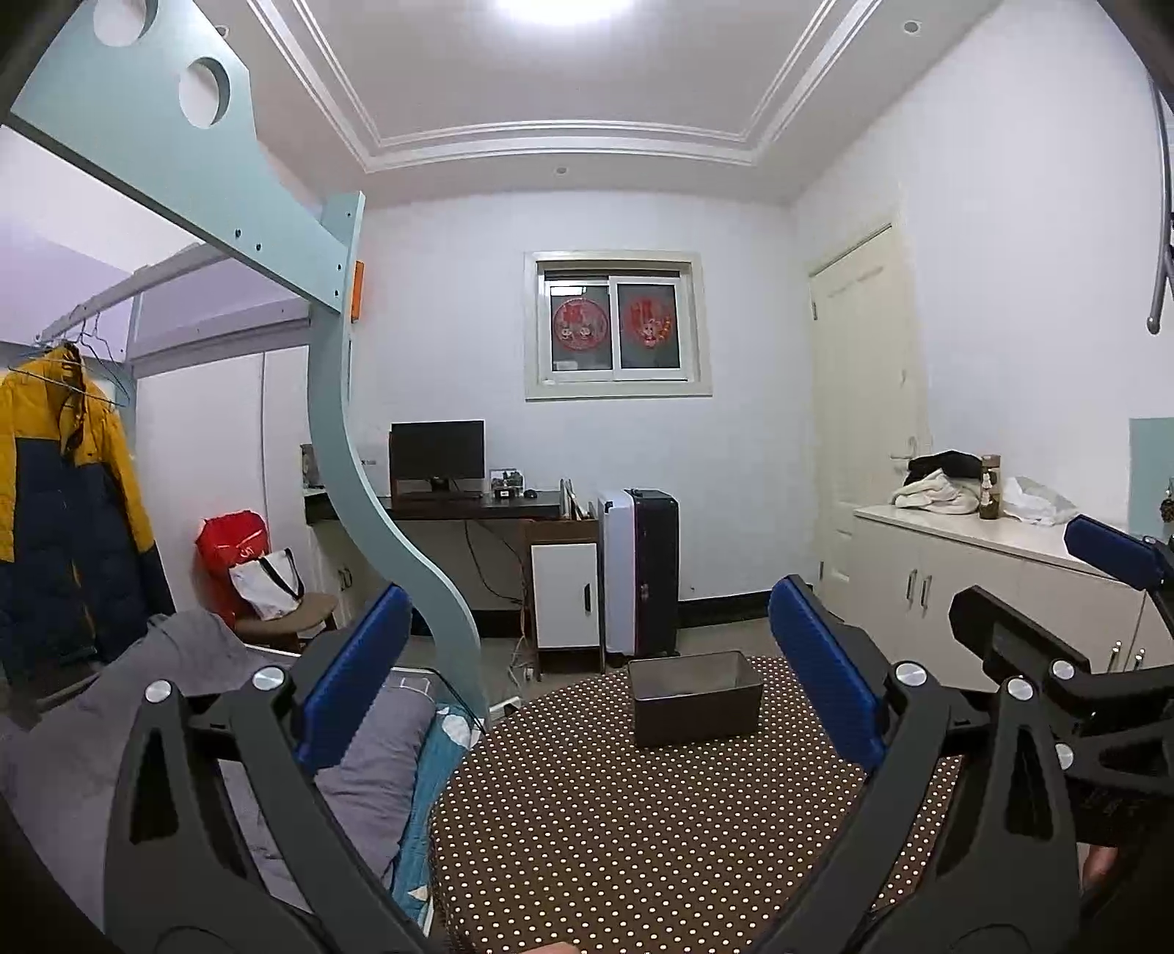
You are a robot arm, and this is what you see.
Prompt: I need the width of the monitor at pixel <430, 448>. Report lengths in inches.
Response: 11.8

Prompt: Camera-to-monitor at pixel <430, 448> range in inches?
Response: 88.8

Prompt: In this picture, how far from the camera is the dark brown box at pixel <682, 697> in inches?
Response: 16.4

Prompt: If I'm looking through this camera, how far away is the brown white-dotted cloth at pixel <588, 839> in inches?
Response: 10.9

